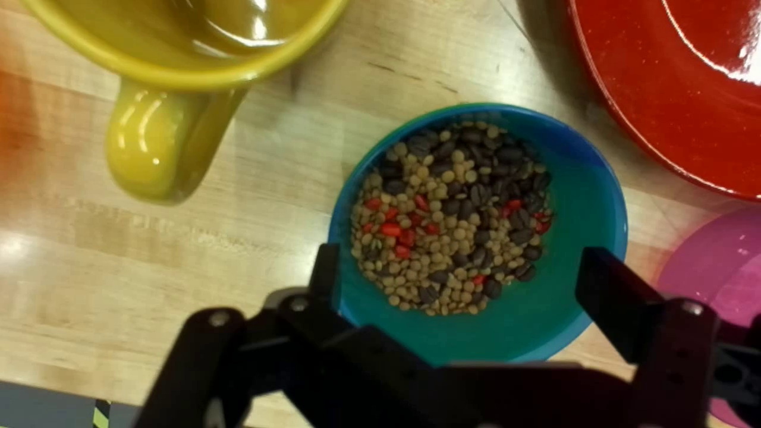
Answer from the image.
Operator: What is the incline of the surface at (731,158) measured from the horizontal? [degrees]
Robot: 21
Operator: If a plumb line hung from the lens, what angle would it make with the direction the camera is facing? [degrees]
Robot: 20
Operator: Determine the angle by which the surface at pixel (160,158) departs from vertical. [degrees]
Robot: 72
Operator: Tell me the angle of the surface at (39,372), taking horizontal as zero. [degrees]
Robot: 0
